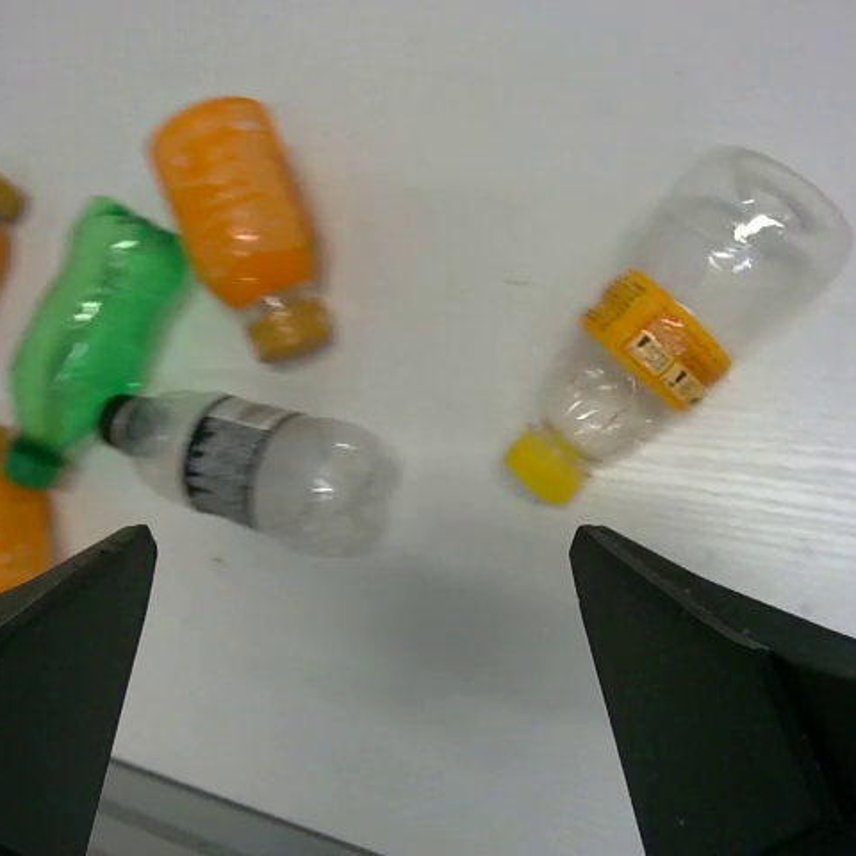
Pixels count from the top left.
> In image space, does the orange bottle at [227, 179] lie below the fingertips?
No.
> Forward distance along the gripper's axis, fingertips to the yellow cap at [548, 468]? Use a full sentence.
The yellow cap at [548, 468] lies ahead of the gripper tips, along the gripper axis, by 10.4 cm.
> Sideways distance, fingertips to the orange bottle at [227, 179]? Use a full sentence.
The TCP must translate sideways to align with the orange bottle at [227, 179], by 6.1 cm left.
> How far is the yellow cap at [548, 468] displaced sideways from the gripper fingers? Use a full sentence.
The left-right offset of the yellow cap at [548, 468] with respect to the end effector is 7.8 cm right.
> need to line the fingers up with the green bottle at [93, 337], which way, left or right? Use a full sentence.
The green bottle at [93, 337] is positioned to the gripper's left.
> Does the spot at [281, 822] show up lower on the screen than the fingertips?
Yes.
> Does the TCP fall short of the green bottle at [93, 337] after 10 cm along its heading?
yes
